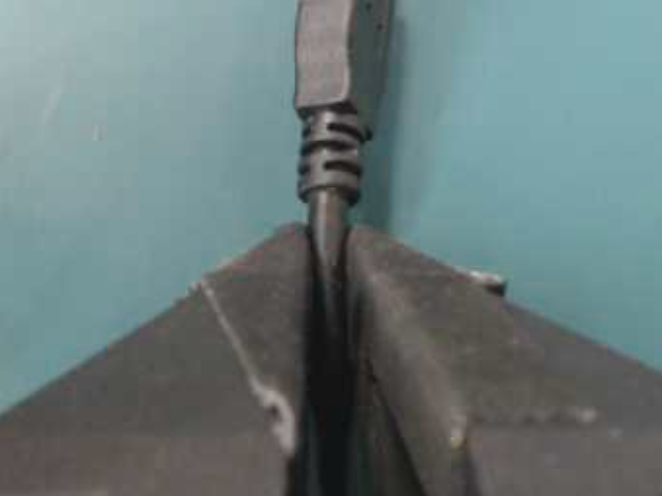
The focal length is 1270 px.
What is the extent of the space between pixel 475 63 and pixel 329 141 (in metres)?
0.020

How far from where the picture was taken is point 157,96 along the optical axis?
0.148 metres

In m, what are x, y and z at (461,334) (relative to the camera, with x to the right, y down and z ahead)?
(0.010, 0.007, 0.101)

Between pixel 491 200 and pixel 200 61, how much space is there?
38 millimetres

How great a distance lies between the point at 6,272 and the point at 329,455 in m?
0.041

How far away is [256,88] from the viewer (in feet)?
0.490

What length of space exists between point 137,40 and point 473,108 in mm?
41

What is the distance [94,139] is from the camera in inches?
5.73

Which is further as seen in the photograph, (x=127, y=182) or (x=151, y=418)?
(x=127, y=182)

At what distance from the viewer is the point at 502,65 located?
0.154 metres

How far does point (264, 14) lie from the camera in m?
0.152

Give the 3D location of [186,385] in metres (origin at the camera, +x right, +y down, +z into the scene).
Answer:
(-0.010, 0.010, 0.088)

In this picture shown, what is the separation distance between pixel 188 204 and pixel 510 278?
0.125 ft

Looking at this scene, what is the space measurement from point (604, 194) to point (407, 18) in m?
0.032

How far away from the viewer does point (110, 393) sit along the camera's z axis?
3.38 inches

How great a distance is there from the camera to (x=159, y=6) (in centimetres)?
15.1

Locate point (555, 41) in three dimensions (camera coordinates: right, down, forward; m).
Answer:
(0.027, -0.025, 0.156)

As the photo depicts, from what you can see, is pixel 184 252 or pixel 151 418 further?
pixel 184 252

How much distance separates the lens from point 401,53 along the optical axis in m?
0.153

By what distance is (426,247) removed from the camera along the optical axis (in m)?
0.147

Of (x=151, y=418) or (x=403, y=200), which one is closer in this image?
(x=151, y=418)
